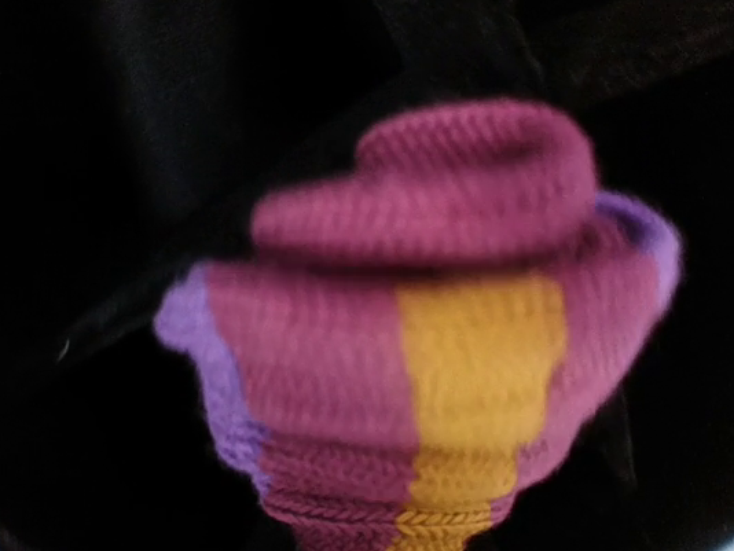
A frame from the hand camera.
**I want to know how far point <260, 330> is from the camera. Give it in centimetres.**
3.8 cm

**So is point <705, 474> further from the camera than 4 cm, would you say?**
Yes

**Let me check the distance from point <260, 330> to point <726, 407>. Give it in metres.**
0.099 m

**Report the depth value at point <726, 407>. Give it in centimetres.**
7.9 cm

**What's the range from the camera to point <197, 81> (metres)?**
0.056 m

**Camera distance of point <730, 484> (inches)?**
2.7 in

